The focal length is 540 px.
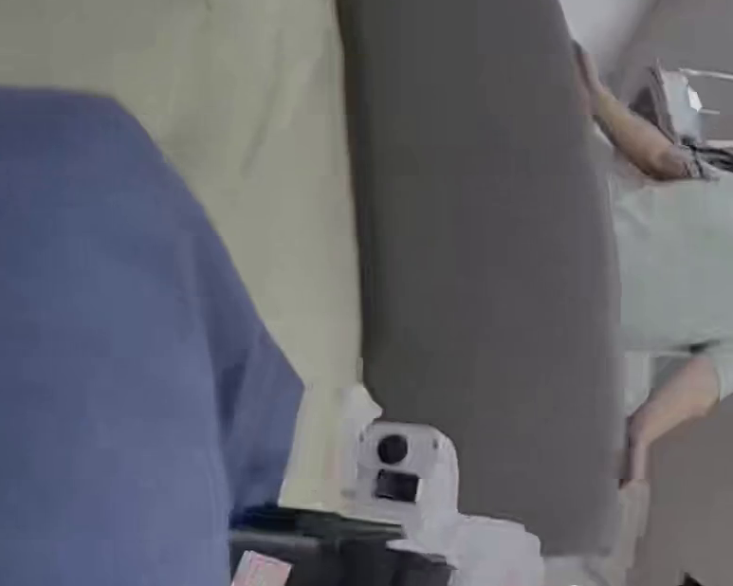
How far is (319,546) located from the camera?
164 mm

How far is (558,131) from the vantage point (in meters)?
1.002

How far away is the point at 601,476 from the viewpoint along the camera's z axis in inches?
35.67

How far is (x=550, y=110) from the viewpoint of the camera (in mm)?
1009

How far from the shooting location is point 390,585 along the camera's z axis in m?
0.175

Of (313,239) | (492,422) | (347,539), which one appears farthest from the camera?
(492,422)

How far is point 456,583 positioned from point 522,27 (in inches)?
44.01

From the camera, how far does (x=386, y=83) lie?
104.8cm

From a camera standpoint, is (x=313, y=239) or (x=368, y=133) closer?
(x=313, y=239)

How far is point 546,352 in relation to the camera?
3.101 feet

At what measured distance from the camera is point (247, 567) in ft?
0.484

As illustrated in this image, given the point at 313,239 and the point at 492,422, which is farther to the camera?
the point at 492,422

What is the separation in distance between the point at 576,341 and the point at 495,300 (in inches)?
6.55

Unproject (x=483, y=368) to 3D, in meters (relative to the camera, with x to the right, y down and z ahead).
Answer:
(0.210, 0.129, 0.949)

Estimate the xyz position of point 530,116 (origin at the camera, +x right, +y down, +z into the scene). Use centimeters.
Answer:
(32.9, -34.4, 101.1)

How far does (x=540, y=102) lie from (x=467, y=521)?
96.4 centimetres

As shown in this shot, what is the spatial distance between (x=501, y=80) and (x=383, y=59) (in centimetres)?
23.8

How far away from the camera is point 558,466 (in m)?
0.911

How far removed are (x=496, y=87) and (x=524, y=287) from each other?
39.6 cm

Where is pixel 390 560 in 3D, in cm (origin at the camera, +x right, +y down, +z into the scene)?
(1.2, 9.4, 17.6)

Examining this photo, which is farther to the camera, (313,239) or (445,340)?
(445,340)

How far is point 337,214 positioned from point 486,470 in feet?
1.684

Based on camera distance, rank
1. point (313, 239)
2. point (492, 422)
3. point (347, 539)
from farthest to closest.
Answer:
point (492, 422)
point (313, 239)
point (347, 539)
